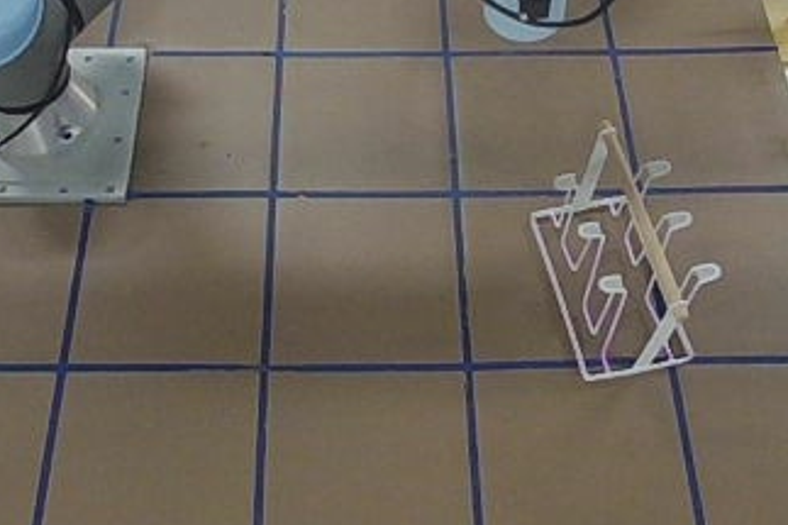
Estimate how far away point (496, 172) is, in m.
1.19
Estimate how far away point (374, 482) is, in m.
1.00
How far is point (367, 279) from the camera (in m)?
1.12
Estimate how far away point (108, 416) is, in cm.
103.5
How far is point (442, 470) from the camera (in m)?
1.00
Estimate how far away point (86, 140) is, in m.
1.20
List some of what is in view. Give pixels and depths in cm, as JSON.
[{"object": "white wire cup rack", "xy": [606, 250], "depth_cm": 113.9}]
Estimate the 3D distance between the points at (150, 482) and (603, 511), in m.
0.50
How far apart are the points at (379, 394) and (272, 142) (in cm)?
38.3
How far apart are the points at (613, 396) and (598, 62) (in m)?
0.50
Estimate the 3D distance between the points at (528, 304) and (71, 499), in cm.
57.2
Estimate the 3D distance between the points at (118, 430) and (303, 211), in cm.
35.6
